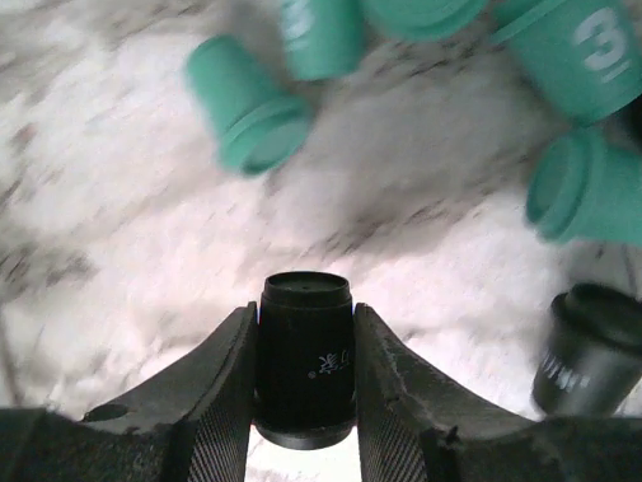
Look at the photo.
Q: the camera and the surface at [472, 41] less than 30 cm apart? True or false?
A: True
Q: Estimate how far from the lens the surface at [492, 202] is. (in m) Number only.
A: 0.181
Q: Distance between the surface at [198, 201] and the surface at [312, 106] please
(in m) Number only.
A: 0.063
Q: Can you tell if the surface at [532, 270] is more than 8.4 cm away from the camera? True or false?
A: True
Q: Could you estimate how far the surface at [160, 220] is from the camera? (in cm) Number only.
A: 21.8
